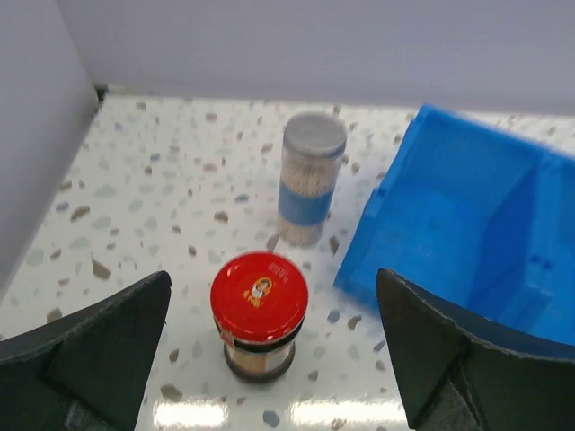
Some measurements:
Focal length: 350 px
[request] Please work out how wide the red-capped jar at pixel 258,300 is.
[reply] ~0.059 metres
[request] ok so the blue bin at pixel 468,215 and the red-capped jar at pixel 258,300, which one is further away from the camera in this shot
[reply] The blue bin
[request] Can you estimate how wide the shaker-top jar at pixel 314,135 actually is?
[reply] ~0.055 metres
